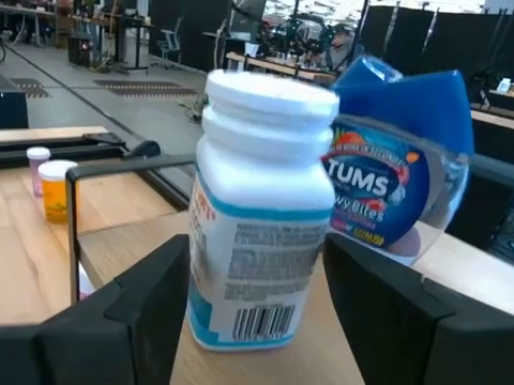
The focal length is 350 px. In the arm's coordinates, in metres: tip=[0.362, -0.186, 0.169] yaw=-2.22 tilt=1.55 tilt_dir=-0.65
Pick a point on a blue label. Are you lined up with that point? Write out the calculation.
Blue label: at (259, 215)
Where the gripper would land if it went straight down: (264, 249)
Error right in the picture ~ -0.005 m
Error up in the picture ~ -0.012 m (measured parallel to the ground, though from here the point appears above the landing spot)
Picture right, in the arm's axes = (cos(yaw), sin(yaw)) = (cos(-2.22), sin(-2.22)) = (-0.605, -0.797)
Picture up, in the arm's axes = (-sin(yaw), cos(yaw)) = (0.797, -0.605)
Move = error right * picture right + error up * picture up = -0.005 * (-0.605, -0.797) + (-0.012) * (0.797, -0.605) = (-0.007, 0.011) m
Goal = tip + move = (0.362, -0.186) + (-0.007, 0.011) = (0.355, -0.175) m
Length of the move = sqrt((-0.007)**2 + 0.011**2) = 0.013 m
Lined up (within 0.02 m)? 0.013 < 0.02, so yes
